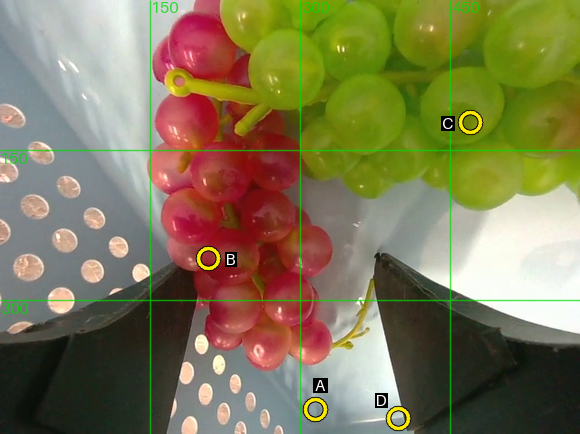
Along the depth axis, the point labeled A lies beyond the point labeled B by 10.0cm.
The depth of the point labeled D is 19.6cm.
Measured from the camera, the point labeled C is 7.8cm away.
